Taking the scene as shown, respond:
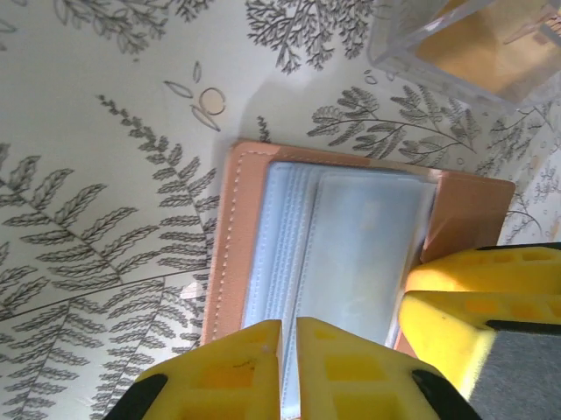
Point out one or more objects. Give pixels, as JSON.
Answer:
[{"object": "clear plastic box", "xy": [464, 44]}]

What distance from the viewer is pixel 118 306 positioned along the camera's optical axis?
96 millimetres

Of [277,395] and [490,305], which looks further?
[490,305]

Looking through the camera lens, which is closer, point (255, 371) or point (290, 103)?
point (255, 371)

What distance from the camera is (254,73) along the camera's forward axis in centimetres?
9.9

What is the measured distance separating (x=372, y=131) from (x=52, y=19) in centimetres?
10.3

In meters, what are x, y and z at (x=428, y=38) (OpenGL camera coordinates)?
(0.049, 0.058, -0.115)

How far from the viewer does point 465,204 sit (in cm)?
16.2

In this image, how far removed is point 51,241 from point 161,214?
0.027 meters

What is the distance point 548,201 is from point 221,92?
0.267 meters

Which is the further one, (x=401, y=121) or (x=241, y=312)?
(x=401, y=121)

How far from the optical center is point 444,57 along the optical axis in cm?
12.6

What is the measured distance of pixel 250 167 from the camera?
0.103 meters

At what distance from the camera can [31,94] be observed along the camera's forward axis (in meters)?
0.073

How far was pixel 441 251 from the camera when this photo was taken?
0.535ft

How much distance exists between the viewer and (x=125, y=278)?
0.313 feet

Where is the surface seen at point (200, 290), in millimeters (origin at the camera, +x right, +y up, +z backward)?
(-27, -26, -110)

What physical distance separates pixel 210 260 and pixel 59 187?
0.046 meters
